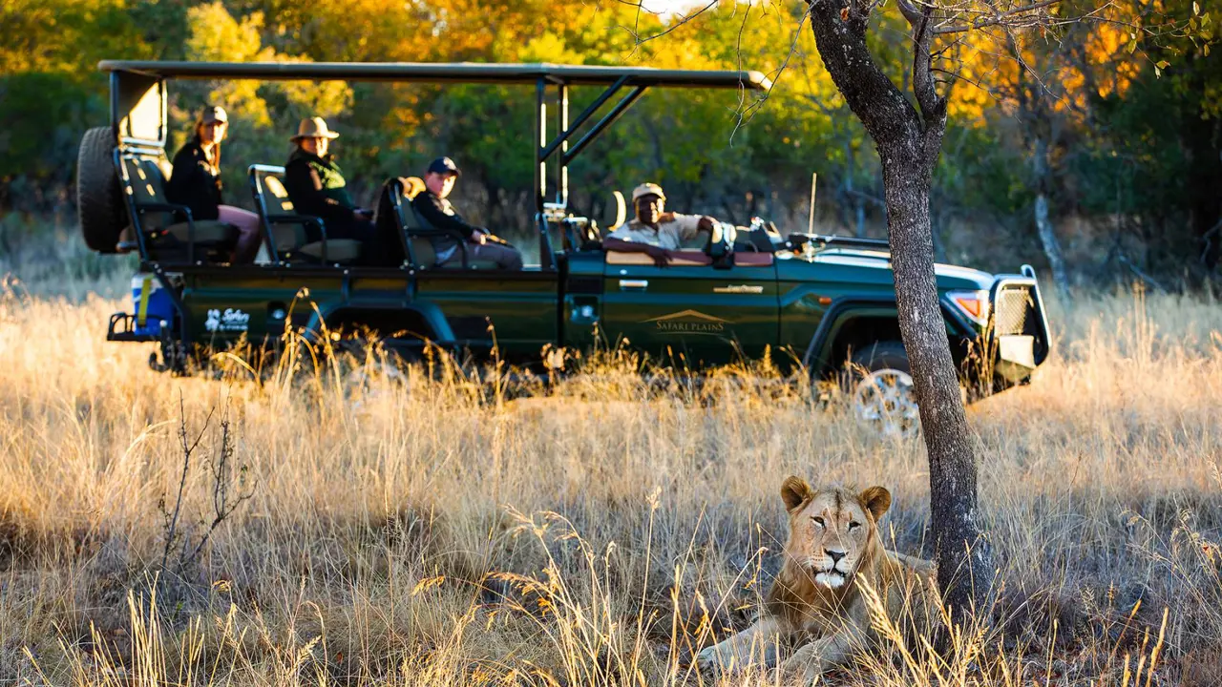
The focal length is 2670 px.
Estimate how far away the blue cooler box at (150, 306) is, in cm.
1685.9
